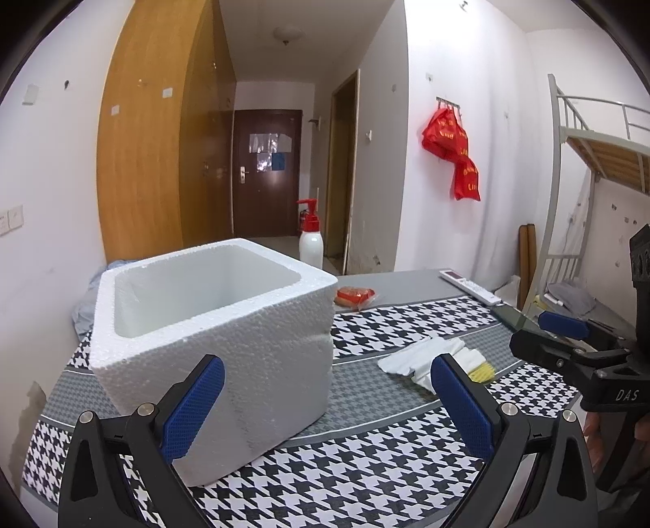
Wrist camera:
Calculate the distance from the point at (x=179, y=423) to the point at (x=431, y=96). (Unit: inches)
About 68.6 inches, straight-line.

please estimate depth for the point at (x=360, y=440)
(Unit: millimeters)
Roughly 220 millimeters.

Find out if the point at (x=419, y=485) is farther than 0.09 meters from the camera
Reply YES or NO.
YES

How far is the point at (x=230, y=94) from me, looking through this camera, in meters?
It's roughly 2.396 meters from the lens.

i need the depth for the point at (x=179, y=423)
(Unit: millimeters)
The camera is 65 millimeters from the point at (x=179, y=423).

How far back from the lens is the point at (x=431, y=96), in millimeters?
It's 1122 millimeters away.

